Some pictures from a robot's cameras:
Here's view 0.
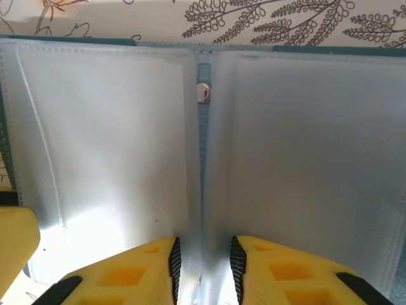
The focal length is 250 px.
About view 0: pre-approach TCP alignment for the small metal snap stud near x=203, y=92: Left: 0.2cm, up: 5.6cm
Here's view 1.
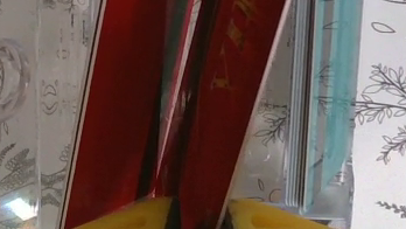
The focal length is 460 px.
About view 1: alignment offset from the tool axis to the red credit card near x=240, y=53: Right: 0.6cm, up: 4.0cm
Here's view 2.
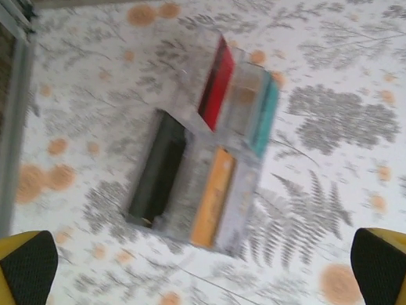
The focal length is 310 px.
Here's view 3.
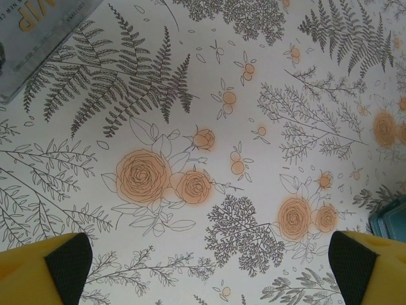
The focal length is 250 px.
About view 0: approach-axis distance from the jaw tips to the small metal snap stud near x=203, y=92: 0.9cm
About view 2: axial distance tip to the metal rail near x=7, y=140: 26.6cm
